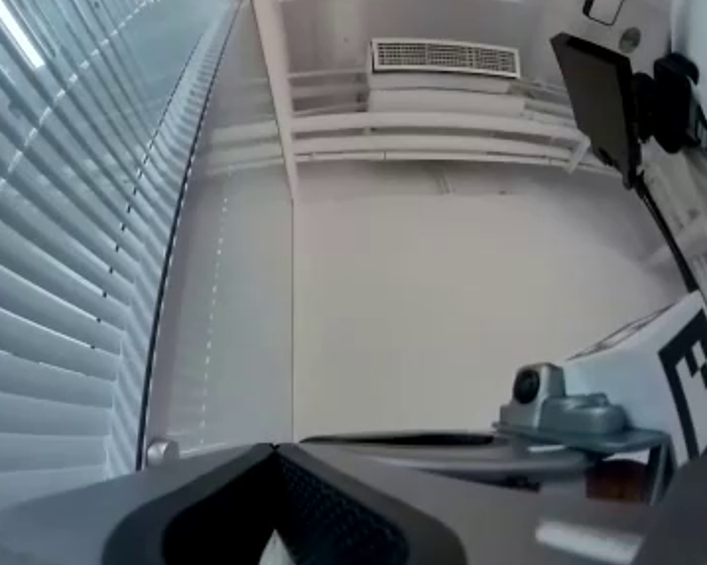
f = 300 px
Tell me the distance from the camera to the spot at (160, 384). Answer: 20.5 cm
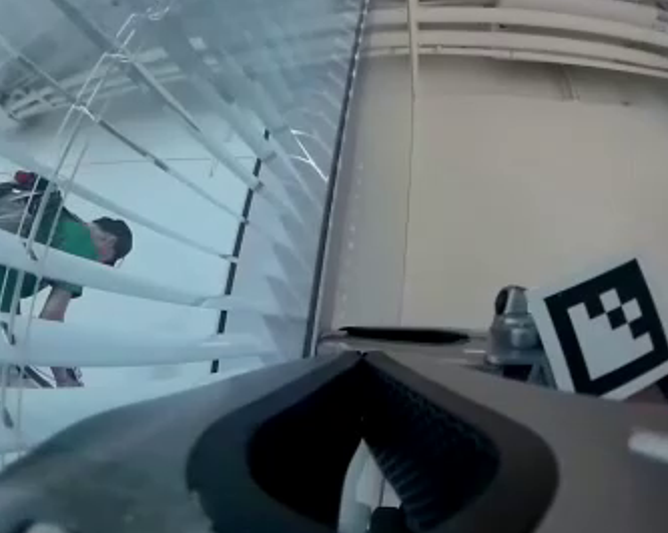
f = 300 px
Tell me the distance from the camera to the spot at (468, 5). Answer: 144.2 cm
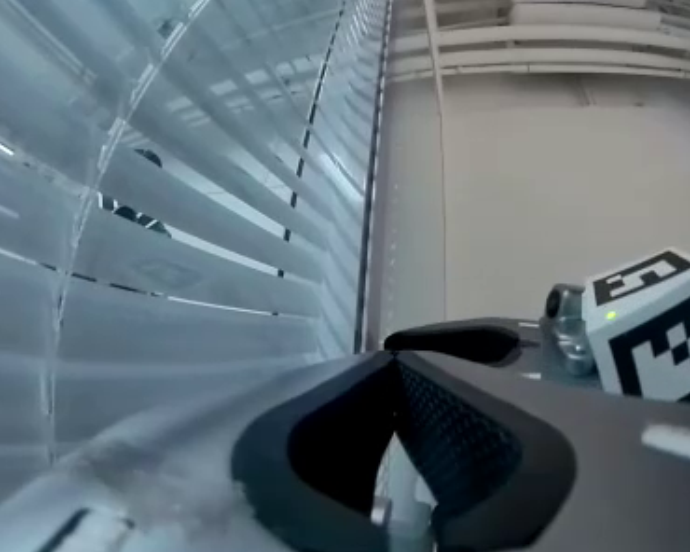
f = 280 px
Tell me the distance from the camera to the spot at (623, 96). Answer: 125.0 cm
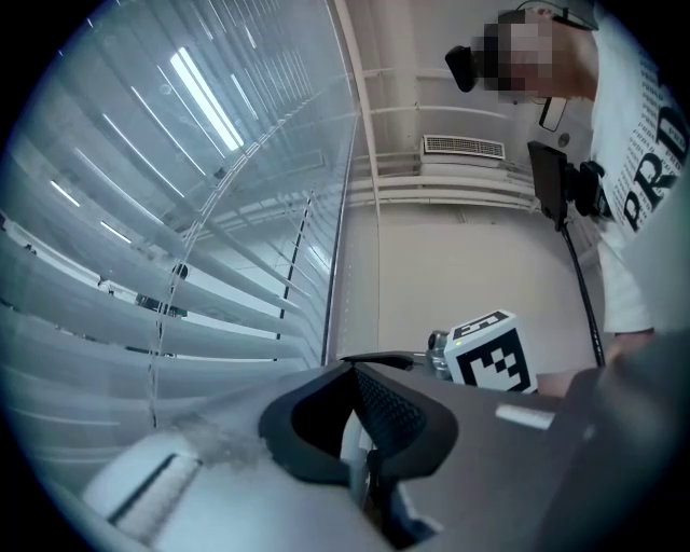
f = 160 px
Tell me the distance from the camera to the spot at (442, 221). Answer: 193.6 cm
